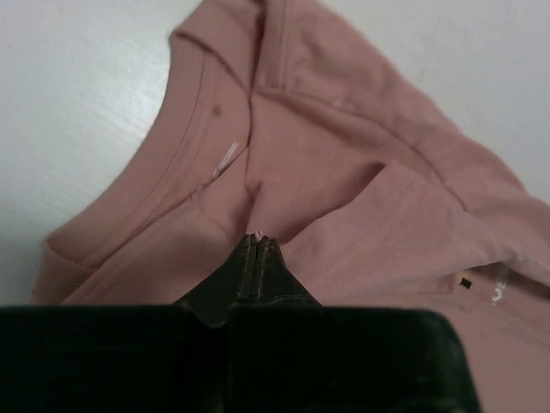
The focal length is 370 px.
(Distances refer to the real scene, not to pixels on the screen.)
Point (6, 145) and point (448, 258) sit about 27.1 centimeters from each other.
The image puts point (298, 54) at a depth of 22.5 centimeters.
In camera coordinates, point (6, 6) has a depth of 17.0 centimeters.
